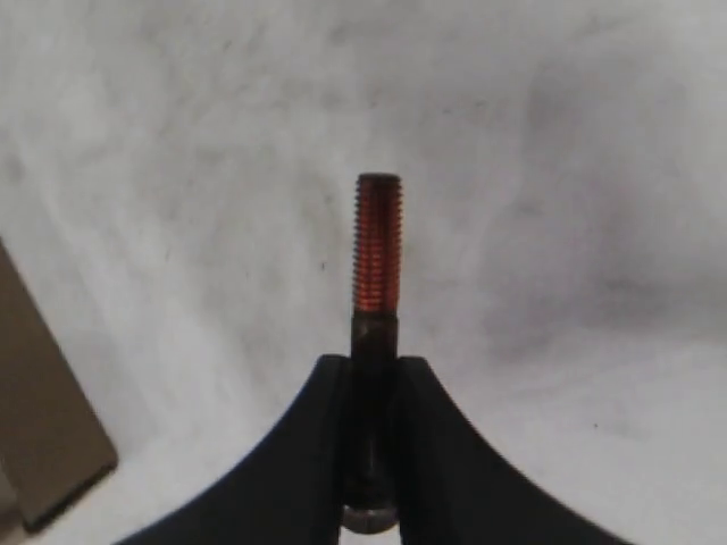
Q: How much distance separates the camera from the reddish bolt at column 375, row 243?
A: Somewhere near 0.102 m.
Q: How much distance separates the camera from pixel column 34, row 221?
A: Somewhere near 0.209 m.
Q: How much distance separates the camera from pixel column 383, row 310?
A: Somewhere near 0.104 m.
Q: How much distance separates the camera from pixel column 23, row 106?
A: Somewhere near 0.199 m.
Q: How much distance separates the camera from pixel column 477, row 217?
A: Somewhere near 0.152 m.
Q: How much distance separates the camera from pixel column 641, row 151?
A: Somewhere near 0.135 m.
